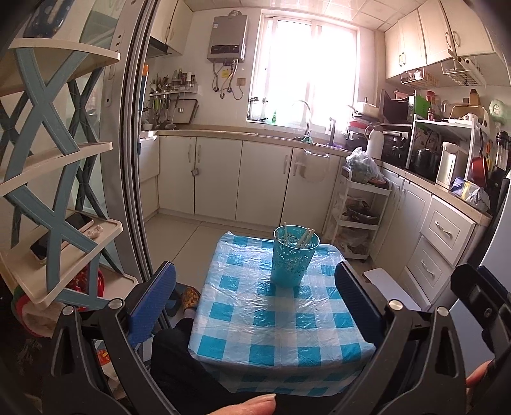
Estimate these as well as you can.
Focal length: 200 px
To grasp the turquoise perforated utensil cup located at (294, 259), what opening width is needed in cm? -> roughly 11.2 cm
I'm wondering how far the turquoise perforated utensil cup located at (294, 259) is from the blue-and-white checked cloth located at (278, 328). Give it in cm. -> Around 19.3 cm.
How far does the camera sit from the blue-and-white checked cloth located at (278, 328) in cm? -> Its depth is about 42.0 cm.
